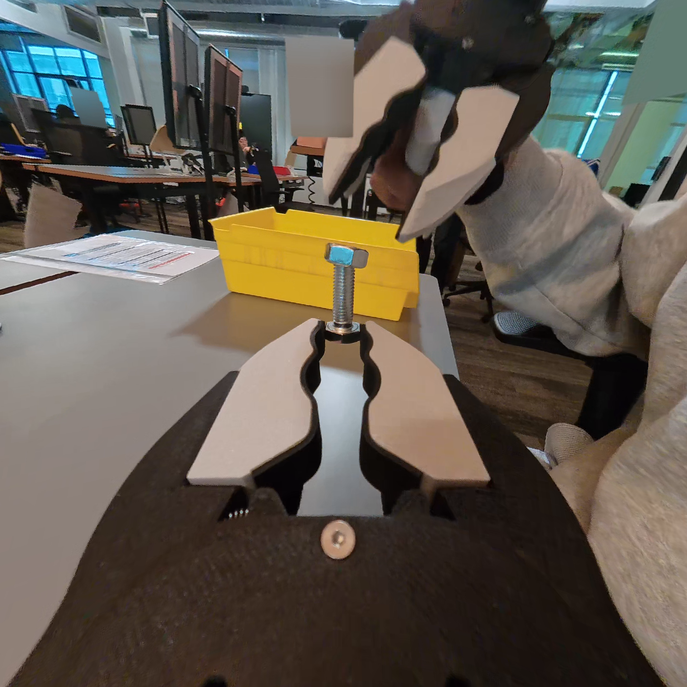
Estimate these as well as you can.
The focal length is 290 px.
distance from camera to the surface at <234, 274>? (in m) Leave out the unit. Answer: 0.424
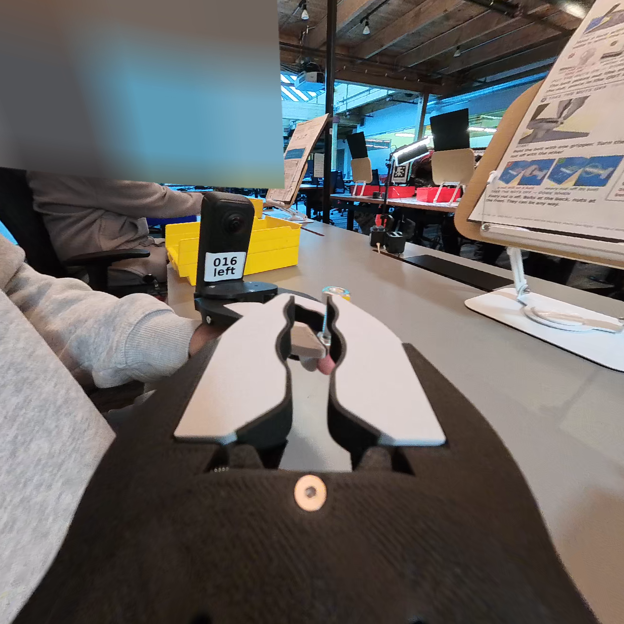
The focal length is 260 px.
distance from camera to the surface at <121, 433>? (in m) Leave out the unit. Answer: 0.064
